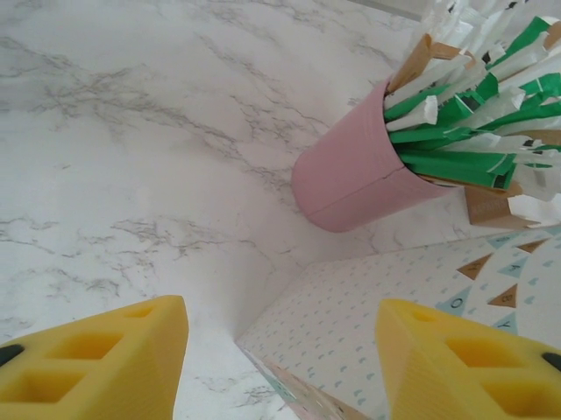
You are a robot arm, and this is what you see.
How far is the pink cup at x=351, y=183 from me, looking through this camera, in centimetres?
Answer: 28.4 centimetres
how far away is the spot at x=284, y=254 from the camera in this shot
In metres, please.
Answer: 0.353 metres
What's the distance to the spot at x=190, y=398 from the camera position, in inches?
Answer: 11.4 inches
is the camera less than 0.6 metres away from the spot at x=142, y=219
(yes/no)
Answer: yes
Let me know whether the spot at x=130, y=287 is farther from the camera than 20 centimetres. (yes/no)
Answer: yes
